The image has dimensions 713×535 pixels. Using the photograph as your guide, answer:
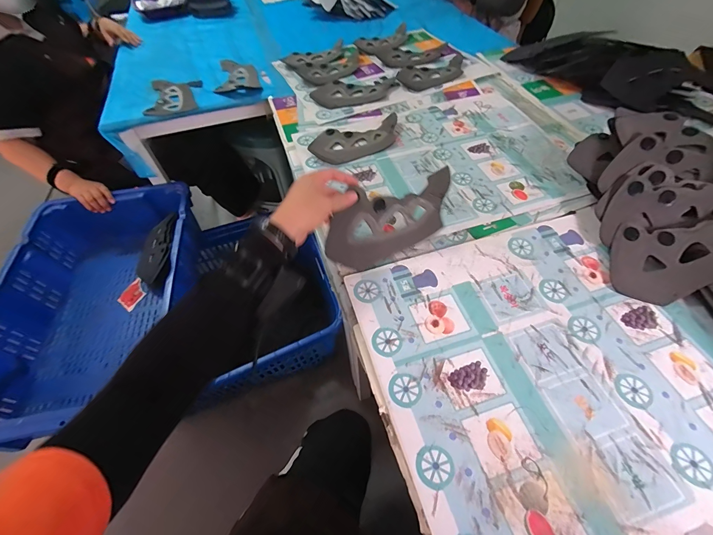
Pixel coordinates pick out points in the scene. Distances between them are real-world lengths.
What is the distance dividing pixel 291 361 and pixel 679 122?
1013 mm

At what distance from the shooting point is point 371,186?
2.041 ft

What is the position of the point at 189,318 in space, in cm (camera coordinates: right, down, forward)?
(-19.7, 6.0, 37.6)

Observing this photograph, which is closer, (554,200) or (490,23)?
(554,200)

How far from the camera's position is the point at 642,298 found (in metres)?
0.458

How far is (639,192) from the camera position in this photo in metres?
0.510

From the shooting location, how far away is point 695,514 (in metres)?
0.316

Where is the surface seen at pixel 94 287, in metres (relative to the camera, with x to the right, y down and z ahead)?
(-0.800, 0.060, 0.974)

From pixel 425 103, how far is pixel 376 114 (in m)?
0.131

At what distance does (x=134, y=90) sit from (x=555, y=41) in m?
1.159

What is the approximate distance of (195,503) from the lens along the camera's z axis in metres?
1.159

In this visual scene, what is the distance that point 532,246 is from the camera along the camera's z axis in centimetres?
51.8

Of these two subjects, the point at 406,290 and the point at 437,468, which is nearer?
the point at 437,468

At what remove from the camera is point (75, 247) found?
0.970 m

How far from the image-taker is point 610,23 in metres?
1.936

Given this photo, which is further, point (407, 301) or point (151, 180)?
point (151, 180)

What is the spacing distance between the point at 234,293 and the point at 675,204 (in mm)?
668

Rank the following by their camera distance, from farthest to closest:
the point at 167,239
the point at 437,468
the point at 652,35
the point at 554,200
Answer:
the point at 652,35 > the point at 167,239 > the point at 554,200 > the point at 437,468

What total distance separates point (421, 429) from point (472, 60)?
3.315 ft

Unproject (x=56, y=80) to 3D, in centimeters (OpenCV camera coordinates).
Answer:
(-92.3, -57.6, 98.2)

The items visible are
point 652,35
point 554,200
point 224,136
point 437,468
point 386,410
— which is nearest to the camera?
point 437,468

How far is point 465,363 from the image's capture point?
0.409 m

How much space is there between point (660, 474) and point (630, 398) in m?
0.077
